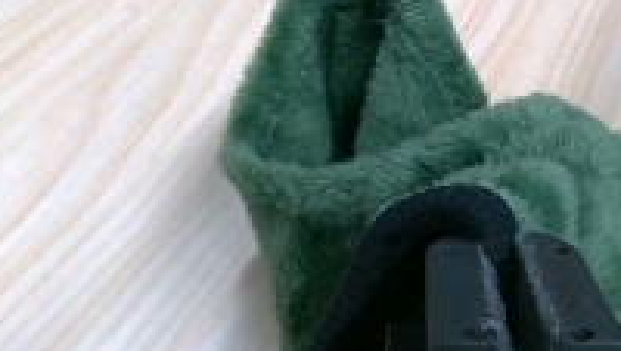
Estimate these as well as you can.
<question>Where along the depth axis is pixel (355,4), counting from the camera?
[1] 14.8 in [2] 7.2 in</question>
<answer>2</answer>
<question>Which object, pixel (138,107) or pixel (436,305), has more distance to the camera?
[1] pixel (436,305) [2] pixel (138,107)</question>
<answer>2</answer>
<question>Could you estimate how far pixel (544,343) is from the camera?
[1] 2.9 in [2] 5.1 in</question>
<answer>1</answer>
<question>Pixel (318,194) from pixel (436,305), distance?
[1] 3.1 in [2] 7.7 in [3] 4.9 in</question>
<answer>1</answer>
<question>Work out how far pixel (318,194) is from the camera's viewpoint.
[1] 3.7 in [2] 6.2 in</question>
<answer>2</answer>
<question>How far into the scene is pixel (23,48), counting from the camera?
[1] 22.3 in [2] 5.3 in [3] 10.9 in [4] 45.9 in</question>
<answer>3</answer>
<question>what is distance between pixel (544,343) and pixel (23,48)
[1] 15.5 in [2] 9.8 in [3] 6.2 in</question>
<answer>2</answer>
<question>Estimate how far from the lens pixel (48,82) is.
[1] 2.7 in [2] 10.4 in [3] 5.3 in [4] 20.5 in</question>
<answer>2</answer>
